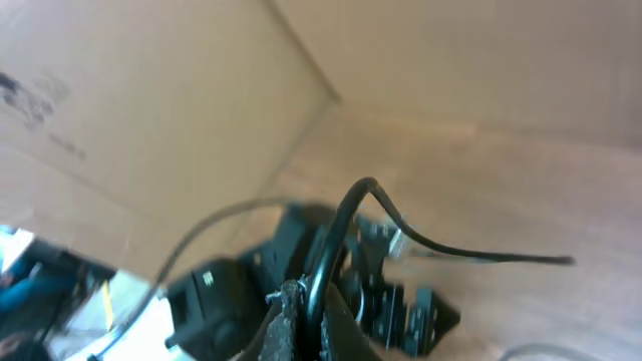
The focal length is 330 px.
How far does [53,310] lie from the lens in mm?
3444

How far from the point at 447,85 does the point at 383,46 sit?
0.155 metres

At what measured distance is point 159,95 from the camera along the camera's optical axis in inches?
30.51

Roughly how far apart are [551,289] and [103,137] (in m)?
0.897

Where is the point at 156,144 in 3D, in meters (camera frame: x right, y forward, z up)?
(-0.398, 0.801, 0.084)

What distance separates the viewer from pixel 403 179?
0.722m

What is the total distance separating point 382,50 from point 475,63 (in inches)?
7.96

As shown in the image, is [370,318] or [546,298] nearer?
[370,318]

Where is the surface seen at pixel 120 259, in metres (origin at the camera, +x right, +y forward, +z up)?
(-0.508, 0.831, -0.207)

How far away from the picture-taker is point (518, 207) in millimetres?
550

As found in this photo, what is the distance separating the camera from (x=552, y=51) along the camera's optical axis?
459mm

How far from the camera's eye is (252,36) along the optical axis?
86.1 cm

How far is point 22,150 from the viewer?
2.135 feet

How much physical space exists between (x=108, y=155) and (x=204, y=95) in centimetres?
26.4

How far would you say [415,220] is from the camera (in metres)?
0.651

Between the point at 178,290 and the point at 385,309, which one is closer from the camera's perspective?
the point at 178,290

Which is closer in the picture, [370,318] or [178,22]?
[370,318]
